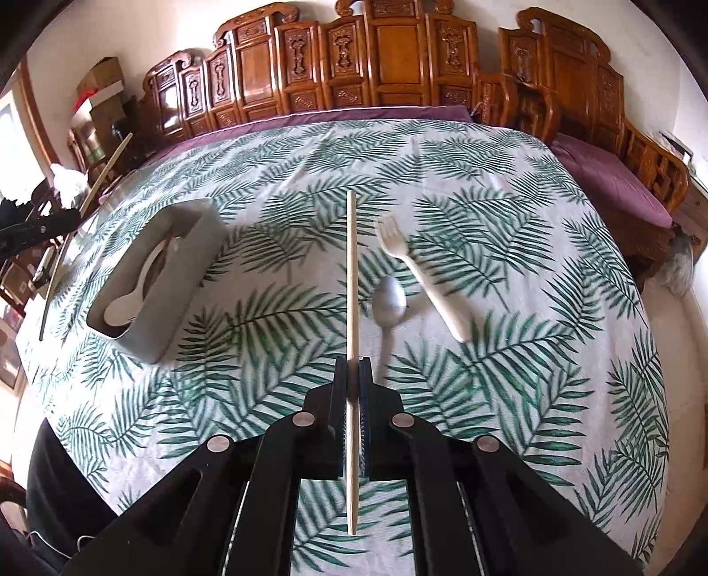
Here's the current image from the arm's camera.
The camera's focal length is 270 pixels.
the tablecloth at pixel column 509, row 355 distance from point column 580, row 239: 22.0 cm
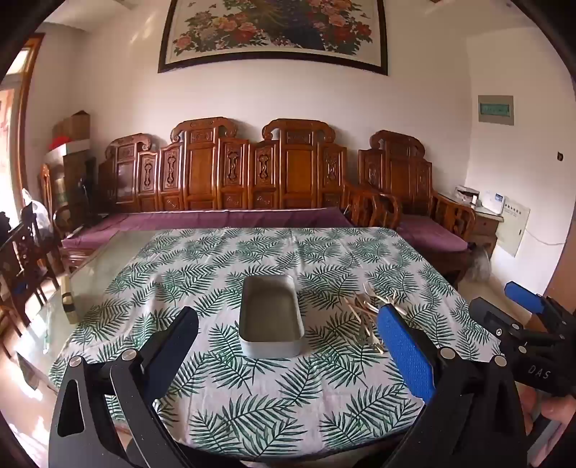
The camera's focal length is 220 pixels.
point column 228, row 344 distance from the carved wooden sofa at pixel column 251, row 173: 130.4 cm
